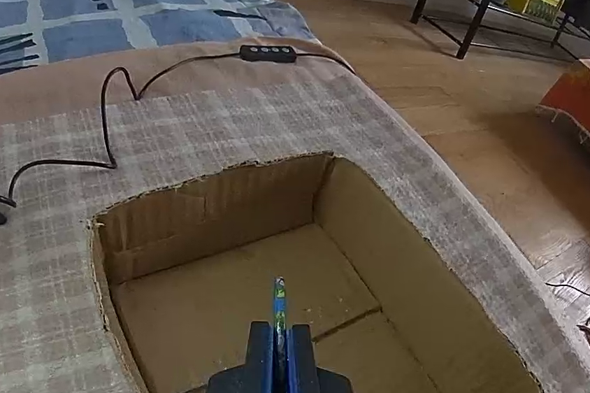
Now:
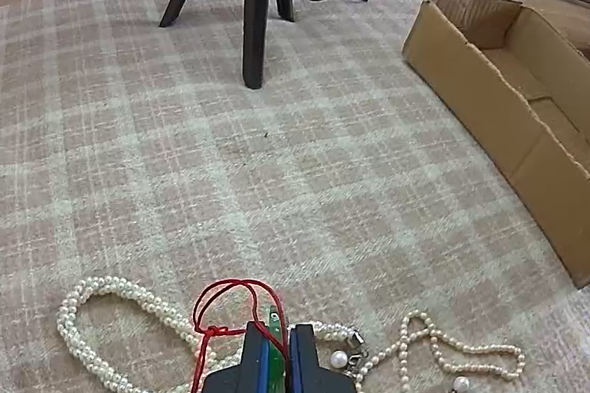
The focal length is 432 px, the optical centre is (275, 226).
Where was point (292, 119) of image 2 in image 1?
out of view
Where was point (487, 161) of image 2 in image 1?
out of view
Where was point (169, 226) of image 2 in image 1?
out of view
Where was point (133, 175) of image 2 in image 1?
out of view
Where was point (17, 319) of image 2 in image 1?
out of view
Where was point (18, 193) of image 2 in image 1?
out of view
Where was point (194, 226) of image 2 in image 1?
out of view
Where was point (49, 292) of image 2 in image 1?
out of view
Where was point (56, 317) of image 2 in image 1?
out of view
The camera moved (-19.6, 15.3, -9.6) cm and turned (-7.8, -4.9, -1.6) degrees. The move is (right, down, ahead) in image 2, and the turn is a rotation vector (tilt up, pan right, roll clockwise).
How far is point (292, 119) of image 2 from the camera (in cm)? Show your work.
In image 1: out of view, so can't triangulate
Depth by eye ≈ 29.1 cm
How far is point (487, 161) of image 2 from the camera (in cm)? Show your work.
In image 1: out of view, so can't triangulate
Depth by eye ≈ 29.9 cm
